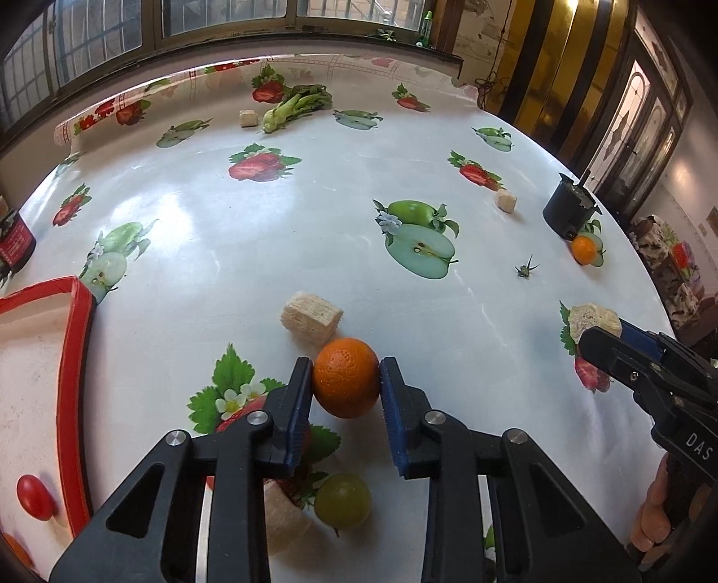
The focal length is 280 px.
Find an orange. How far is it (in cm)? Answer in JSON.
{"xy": [346, 378], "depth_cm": 10.9}
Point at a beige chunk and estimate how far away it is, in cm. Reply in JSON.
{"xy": [283, 516], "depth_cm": 8.6}
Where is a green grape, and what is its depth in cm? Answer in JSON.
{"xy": [342, 501], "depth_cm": 9.2}
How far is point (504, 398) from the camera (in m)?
0.146
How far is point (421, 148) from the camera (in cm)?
31.9
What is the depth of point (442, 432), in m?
0.071
